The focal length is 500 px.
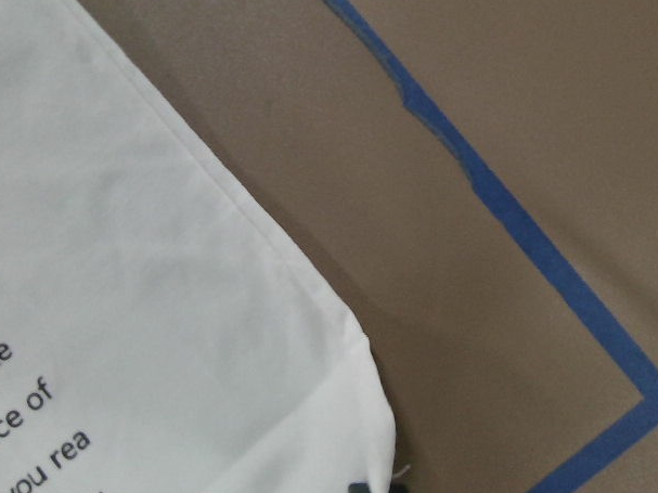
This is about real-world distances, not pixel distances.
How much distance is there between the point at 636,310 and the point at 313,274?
0.116 m

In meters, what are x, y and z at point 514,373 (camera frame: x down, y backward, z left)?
(0.046, -0.179, -0.067)

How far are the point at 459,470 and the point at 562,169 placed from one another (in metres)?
0.115

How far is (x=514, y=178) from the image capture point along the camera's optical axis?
183 millimetres

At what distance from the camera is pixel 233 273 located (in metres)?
0.186

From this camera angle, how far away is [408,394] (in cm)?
18.2

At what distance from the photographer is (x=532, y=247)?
0.594ft

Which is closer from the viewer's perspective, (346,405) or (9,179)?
(346,405)

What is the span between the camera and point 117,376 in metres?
0.186

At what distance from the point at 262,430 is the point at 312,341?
0.117 ft

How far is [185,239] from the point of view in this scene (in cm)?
18.9

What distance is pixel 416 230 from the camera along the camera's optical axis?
0.185 m

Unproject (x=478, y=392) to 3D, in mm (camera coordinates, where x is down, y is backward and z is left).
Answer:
(53, -180, -54)

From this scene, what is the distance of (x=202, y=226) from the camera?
189 millimetres

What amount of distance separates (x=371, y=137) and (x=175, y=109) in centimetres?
7.6

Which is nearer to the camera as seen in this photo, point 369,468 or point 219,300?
point 369,468

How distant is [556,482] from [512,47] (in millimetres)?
159

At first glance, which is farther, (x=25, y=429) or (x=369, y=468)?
(x=25, y=429)

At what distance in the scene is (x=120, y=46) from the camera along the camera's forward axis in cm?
19.5

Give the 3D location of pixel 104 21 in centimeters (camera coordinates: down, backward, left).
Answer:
(-8.8, -19.6, 8.8)

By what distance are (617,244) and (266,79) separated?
0.143 metres
